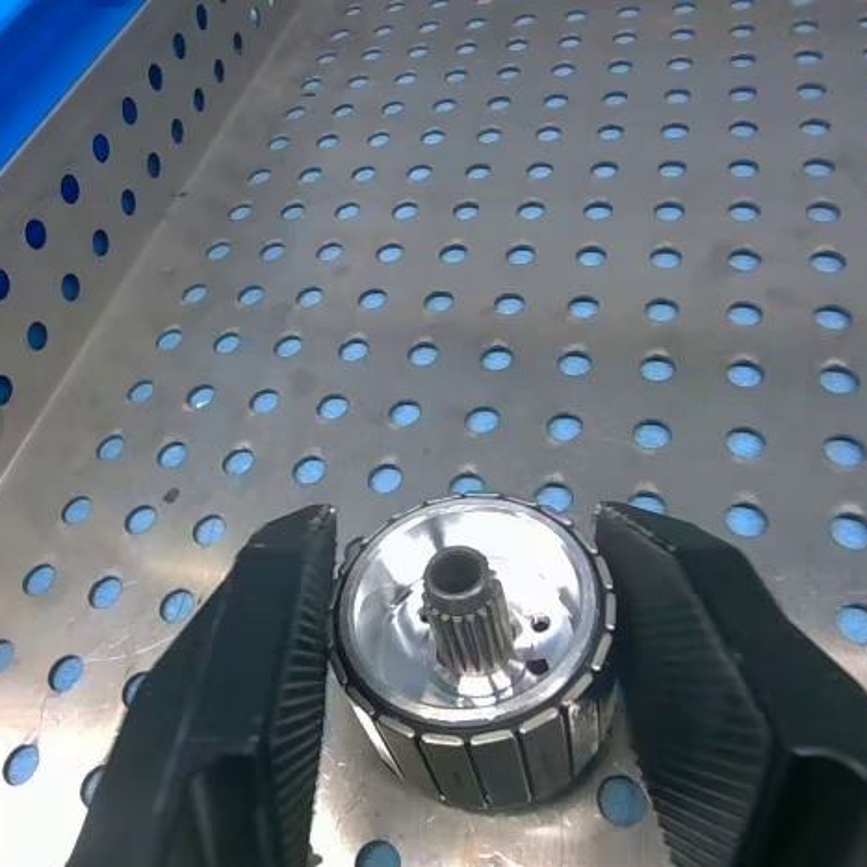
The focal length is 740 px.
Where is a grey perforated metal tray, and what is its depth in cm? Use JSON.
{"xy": [569, 255], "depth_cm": 18.0}
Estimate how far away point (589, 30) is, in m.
0.238
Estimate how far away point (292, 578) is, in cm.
7.8
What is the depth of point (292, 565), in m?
0.080
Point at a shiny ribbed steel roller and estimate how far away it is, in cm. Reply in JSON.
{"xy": [474, 621], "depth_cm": 8.2}
